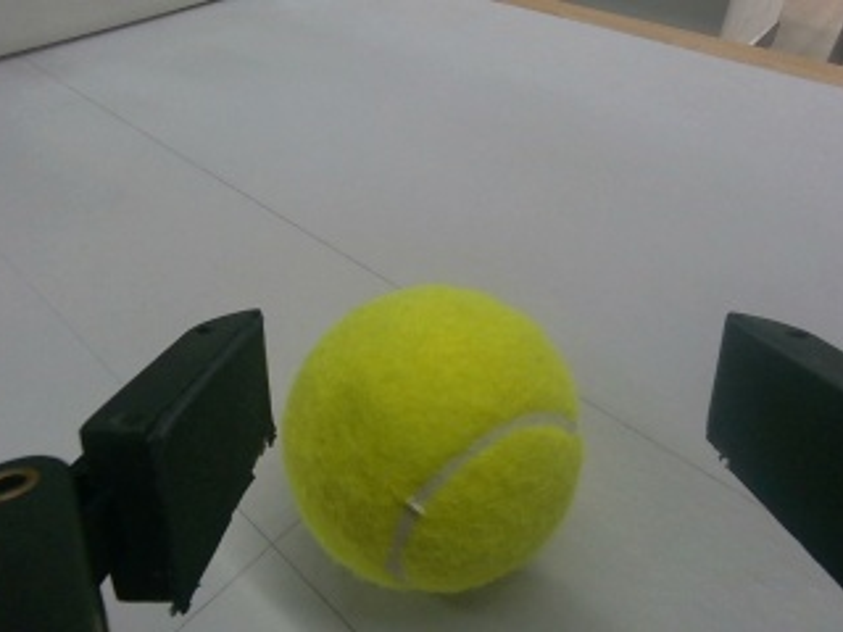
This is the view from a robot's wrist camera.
### For my lab report, what is the width of the yellow-green tennis ball at (430,441) in cm? Roughly is fine.
6 centimetres

### Give me the depth of the yellow-green tennis ball at (430,441). Answer in cm. Roughly is fine.
11 centimetres

